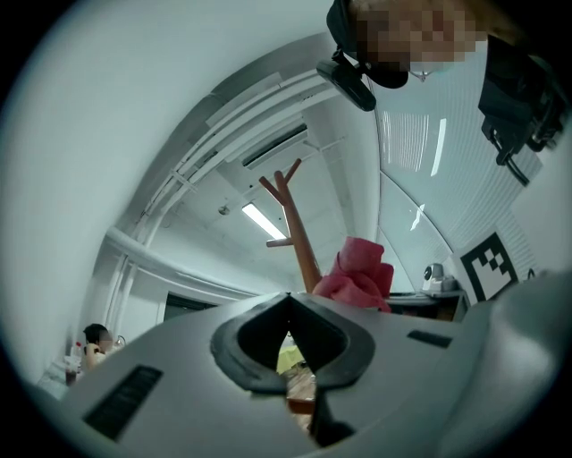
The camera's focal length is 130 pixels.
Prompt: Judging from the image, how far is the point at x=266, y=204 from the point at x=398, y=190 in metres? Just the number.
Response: 2.25

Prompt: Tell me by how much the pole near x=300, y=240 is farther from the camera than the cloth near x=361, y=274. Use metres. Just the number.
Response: 0.13

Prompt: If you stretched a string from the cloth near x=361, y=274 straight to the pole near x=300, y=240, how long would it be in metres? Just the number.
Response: 0.14

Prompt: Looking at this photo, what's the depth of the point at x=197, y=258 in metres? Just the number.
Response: 2.30

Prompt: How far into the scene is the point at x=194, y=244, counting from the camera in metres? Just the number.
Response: 2.36

